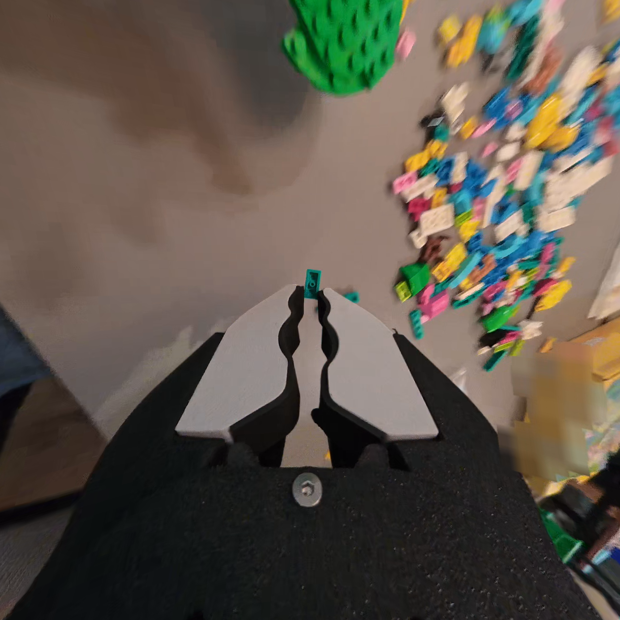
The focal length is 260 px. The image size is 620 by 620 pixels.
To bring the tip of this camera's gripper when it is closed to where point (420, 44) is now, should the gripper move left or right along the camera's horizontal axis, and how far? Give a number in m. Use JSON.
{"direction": "right", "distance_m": 0.061}

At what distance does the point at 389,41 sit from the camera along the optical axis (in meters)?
0.104

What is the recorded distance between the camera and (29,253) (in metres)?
0.121

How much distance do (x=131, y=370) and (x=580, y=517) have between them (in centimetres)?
319.5

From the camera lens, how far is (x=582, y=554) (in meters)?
1.813

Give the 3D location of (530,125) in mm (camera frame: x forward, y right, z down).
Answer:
(185, 156, -131)

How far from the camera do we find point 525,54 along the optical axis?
0.535 ft

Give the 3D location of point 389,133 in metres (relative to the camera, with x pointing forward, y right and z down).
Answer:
(0.159, 0.049, -0.107)

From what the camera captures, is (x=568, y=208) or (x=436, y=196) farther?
(x=568, y=208)

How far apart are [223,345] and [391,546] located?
68 millimetres

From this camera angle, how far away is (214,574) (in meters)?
0.040

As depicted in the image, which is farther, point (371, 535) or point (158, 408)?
point (158, 408)

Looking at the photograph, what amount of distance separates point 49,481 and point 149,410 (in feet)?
4.413

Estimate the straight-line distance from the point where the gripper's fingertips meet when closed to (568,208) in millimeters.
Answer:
254

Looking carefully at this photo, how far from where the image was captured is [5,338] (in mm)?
221

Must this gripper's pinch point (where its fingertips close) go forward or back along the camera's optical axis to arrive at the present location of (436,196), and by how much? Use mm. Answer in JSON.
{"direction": "forward", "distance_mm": 40}

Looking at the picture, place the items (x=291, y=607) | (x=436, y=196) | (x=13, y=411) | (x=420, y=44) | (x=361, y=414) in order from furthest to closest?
(x=13, y=411) > (x=436, y=196) > (x=420, y=44) > (x=361, y=414) > (x=291, y=607)

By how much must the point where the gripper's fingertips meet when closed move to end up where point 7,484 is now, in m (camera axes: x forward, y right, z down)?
(0.719, -1.002, 0.589)

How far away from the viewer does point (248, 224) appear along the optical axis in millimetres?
150

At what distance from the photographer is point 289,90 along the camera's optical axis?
5.18 inches

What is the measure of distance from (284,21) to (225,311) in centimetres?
14.8

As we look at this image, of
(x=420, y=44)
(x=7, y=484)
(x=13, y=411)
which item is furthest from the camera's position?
(x=7, y=484)

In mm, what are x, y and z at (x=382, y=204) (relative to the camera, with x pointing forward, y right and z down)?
(176, 49, -71)

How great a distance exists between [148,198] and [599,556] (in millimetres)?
3123

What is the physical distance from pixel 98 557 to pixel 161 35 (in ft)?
0.556

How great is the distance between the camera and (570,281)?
11.79 inches
